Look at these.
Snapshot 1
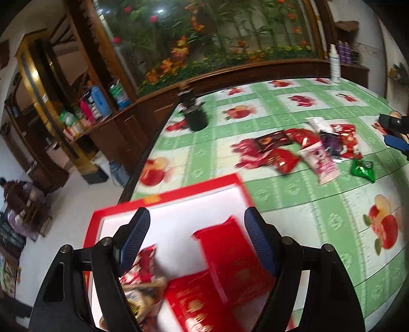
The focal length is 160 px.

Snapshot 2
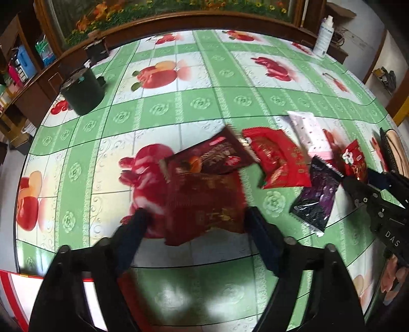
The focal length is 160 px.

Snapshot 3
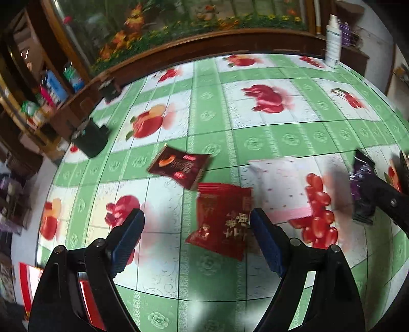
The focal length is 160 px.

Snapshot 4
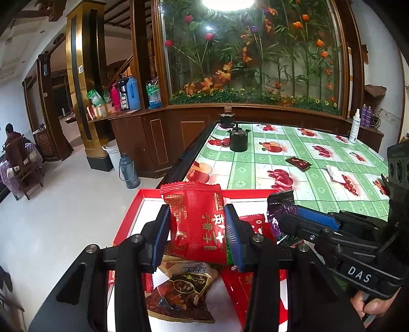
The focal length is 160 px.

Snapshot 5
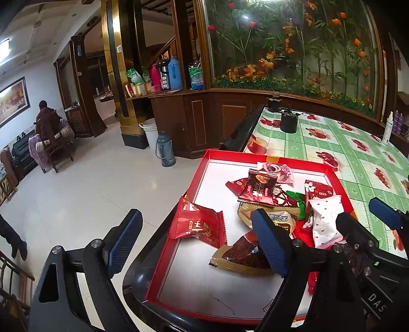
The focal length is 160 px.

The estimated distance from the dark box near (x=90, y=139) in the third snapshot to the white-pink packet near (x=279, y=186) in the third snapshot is 0.3 m.
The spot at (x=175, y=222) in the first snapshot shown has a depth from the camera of 0.2 m.
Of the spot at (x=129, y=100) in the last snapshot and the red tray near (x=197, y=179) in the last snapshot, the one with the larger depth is the spot at (x=129, y=100) in the last snapshot.
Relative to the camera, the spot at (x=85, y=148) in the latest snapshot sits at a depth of 2.6 m.
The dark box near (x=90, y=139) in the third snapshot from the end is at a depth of 0.2 m.
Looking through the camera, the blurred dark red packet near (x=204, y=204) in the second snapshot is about 0.1 m away.
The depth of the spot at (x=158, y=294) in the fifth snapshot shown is 0.1 m.
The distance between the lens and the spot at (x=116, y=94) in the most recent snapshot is 1.8 m.
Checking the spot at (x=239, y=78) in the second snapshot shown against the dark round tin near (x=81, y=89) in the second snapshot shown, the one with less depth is the dark round tin near (x=81, y=89) in the second snapshot shown.
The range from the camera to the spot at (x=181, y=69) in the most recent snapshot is 1.4 m.
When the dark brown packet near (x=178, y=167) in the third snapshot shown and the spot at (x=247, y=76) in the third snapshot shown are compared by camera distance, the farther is the spot at (x=247, y=76) in the third snapshot shown.
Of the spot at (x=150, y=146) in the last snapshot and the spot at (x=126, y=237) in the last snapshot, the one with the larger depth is the spot at (x=150, y=146) in the last snapshot.
